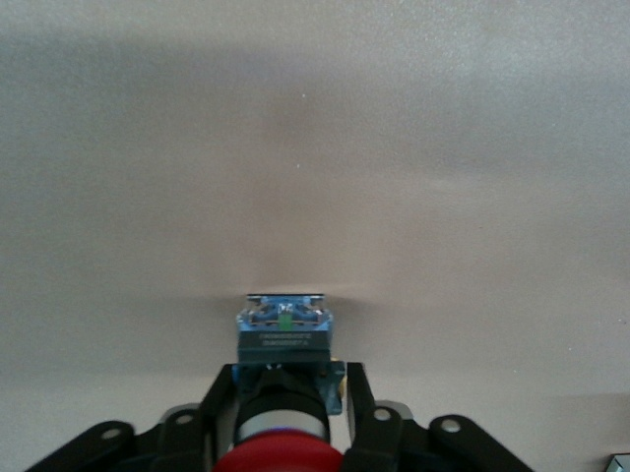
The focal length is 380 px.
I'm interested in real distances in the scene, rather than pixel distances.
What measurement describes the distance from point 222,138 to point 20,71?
63mm

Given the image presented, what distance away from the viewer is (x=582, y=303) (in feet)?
0.564

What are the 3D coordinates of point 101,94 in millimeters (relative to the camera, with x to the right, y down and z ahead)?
(-69, -47, 122)

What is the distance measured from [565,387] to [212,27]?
0.228 m

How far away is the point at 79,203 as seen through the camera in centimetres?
13.6

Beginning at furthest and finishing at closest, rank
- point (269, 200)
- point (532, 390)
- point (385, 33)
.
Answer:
1. point (532, 390)
2. point (269, 200)
3. point (385, 33)

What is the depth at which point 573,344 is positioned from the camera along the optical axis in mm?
183

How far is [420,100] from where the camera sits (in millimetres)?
129

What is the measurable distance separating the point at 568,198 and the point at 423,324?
0.078 metres

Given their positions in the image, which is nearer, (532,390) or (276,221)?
(276,221)

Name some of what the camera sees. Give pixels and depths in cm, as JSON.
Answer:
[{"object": "red button", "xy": [283, 433], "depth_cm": 10.3}]

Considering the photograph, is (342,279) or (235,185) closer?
(235,185)

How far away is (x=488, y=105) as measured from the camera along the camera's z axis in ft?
0.432

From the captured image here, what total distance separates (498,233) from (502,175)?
0.024 m

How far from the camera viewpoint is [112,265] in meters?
0.147

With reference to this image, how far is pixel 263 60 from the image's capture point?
0.396 ft

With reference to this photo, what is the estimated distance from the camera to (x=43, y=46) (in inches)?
4.52

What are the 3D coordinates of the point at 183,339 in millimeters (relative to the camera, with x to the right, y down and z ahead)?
(-58, 43, 165)
